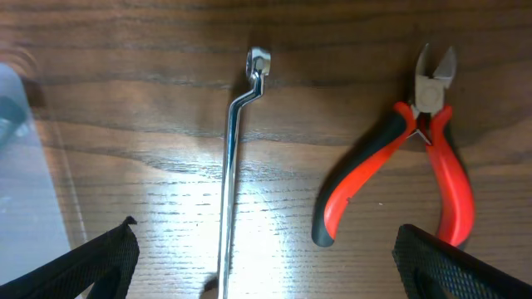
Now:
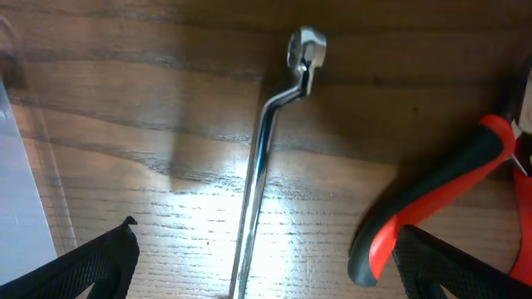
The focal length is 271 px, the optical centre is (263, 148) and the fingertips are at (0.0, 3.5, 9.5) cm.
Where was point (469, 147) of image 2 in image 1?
[386, 127]
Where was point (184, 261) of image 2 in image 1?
[178, 243]
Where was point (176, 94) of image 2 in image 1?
[165, 102]
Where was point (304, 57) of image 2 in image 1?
[256, 68]
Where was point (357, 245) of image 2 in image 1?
[315, 213]
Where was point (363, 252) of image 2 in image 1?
[319, 218]
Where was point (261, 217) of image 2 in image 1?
[239, 198]
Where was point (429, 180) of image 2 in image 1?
[361, 155]
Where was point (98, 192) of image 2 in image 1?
[104, 188]
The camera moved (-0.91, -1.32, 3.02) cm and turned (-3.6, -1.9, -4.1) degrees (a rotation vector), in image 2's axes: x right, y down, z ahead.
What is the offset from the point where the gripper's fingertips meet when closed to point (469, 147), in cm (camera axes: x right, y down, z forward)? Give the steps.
Same point in image 1: (386, 127)
Lens distortion: small
With the camera's turn undone = (386, 127) rotated by (3.6, 1.9, 4.1) degrees = (400, 119)
Disparity in x = 400 - 469 = -69 px
Pixels from centre = 400 - 263 = 137 px
Depth = (focal length * move right - pixels from centre * move ahead) / disparity = (271 * (-0.91) - 137 * 3.02) / (-69) = (-246.61 - 413.74) / (-69) = -660.35 / (-69) = 9.6 cm
Right of the camera = (x - centre x) * depth / focal length = (469 - 263) * 9.6 / 271 = 7.3 cm
Down from the camera = (y - centre y) * depth / focal length = (147 - 148) * 9.6 / 271 = 0.0 cm
From the fingertips = (right, down, depth) - fingertips = (7.3, 0.0, 9.6) - (0.0, 3.5, 9.5) = (7.3, -3.5, 0.1) cm
Between the fingers? no
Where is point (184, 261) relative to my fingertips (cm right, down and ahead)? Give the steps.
Same point in image 1: (178, 243)
Lens distortion: small
With the camera's turn undone = (178, 243) rotated by (3.6, 1.9, 4.1) degrees = (184, 218)
Disparity in y = 218 - 261 = -43 px
Pixels from centre = 218 - 148 = 70 px
Depth = (focal length * move down - pixels from centre * move ahead) / disparity = (271 * (-1.32) - 70 * 3.02) / (-43) = (-357.72 - 211.4) / (-43) = -569.12 / (-43) = 13.2 cm
Right of the camera = (x - centre x) * depth / focal length = (184 - 263) * 13.2 / 271 = -3.8 cm
Down from the camera = (y - centre y) * depth / focal length = (261 - 148) * 13.2 / 271 = 5.5 cm
From the fingertips = (right, down, depth) - fingertips = (-3.8, 5.5, 13.2) - (0.0, 3.5, 9.5) = (-3.8, 2.0, 3.7) cm
Between the fingers? no
